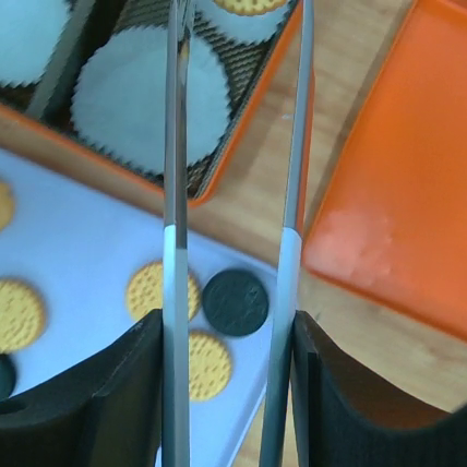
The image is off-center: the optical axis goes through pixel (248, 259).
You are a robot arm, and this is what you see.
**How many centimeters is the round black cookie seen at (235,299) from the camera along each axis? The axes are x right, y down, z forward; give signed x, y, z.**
[-0.9, 2.7, 31.2]

